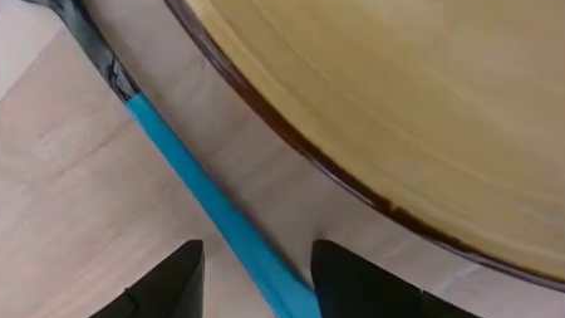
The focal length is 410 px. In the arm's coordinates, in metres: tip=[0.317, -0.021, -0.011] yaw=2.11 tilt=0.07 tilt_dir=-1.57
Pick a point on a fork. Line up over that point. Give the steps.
Fork: pixel (196, 186)
Where the gripper would land: (262, 260)
Offset right in the image ~ -0.017 m
Offset up in the image ~ 0.023 m
Image right, in the arm's axes = (cos(yaw), sin(yaw)) = (cos(2.11), sin(2.11)) = (-0.513, 0.858)
Image up, in the arm's axes = (-sin(yaw), cos(yaw)) = (-0.858, -0.513)
Move = offset right * image right + offset up * image up = -0.017 * (-0.513, 0.858) + 0.023 * (-0.858, -0.513) = (-0.011, -0.026) m
Goal = tip + move = (0.317, -0.021) + (-0.011, -0.026) = (0.306, -0.047) m
Length of the move = sqrt((-0.011)**2 + (-0.026)**2) = 0.028 m
Lined up before moving (within 0.02 m)? 0.028 >= 0.02, so no
